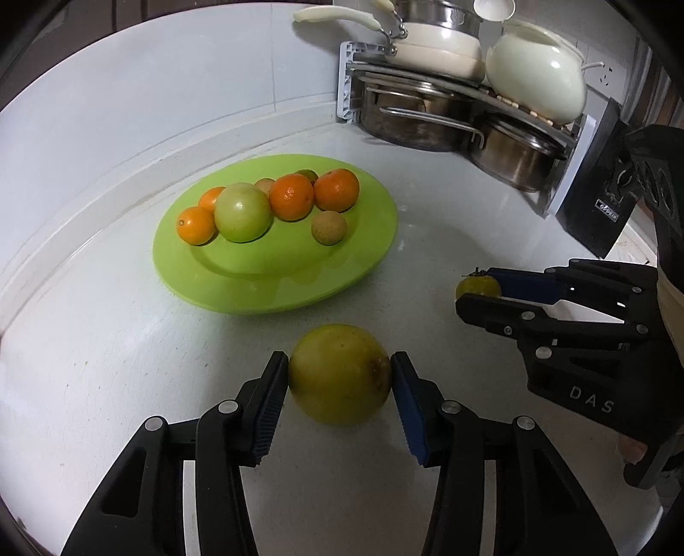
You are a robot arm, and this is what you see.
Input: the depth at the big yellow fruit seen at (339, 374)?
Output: About 3.8 in.
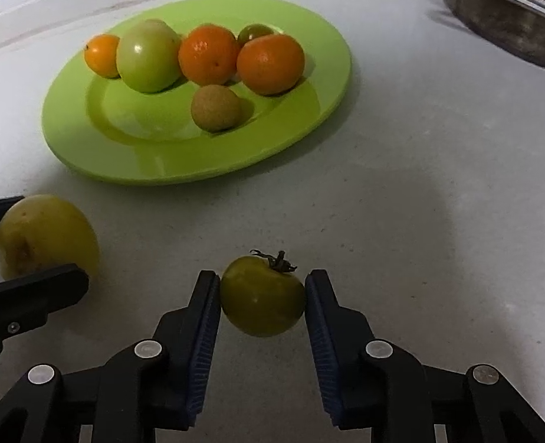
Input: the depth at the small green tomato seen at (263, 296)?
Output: About 4.4 in.
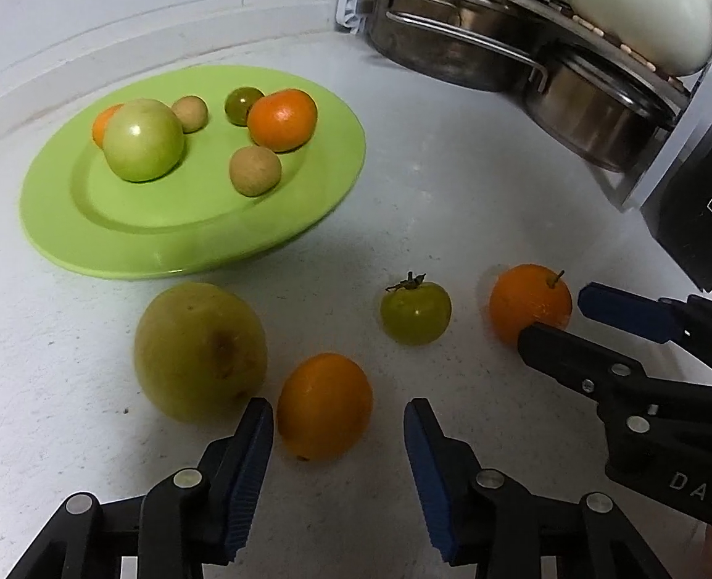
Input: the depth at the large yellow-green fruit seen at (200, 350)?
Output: About 4.0 in.
